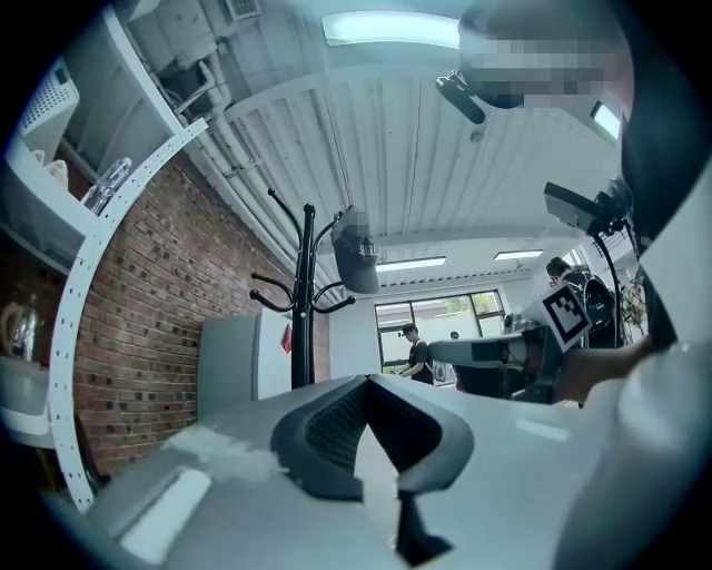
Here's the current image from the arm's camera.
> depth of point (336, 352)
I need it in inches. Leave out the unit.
141.0
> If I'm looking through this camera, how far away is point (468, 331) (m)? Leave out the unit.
3.687
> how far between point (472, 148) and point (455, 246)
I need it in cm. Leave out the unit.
175.9
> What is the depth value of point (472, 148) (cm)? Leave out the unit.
117.2
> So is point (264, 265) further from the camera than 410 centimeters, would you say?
nope
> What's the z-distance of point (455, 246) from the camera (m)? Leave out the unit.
2.704
